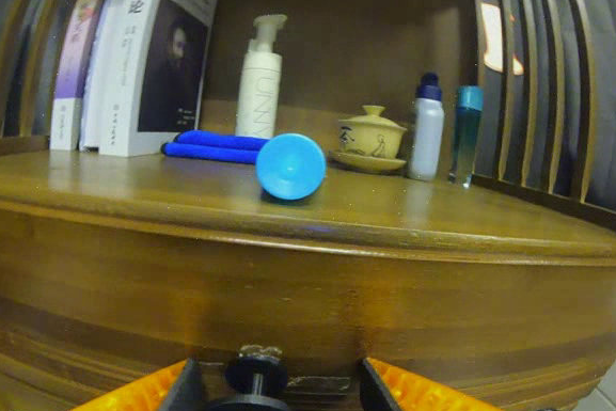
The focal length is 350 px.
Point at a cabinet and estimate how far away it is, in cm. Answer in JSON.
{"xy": [271, 288], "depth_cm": 12.8}
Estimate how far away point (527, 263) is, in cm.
12.1
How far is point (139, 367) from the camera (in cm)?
14.2
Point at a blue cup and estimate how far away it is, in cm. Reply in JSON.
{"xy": [290, 164], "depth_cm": 14.9}
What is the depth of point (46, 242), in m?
0.13
